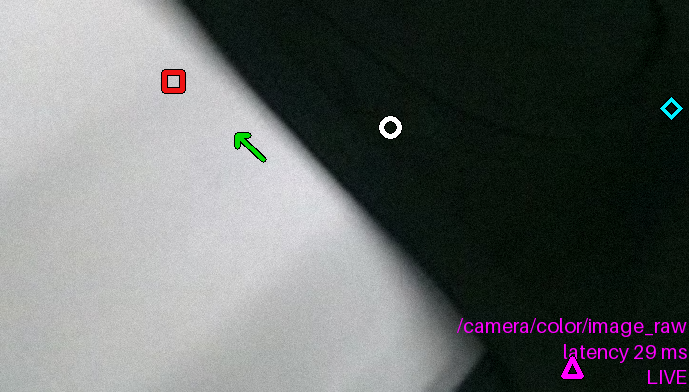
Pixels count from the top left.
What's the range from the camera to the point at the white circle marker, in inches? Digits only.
9.4
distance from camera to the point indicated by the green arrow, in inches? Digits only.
9.0
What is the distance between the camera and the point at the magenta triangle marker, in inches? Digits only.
8.5
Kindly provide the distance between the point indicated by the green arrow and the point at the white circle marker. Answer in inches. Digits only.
1.7
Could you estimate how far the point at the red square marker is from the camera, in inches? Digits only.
9.2
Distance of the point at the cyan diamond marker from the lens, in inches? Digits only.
10.5
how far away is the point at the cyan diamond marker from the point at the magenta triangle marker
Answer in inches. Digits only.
3.9
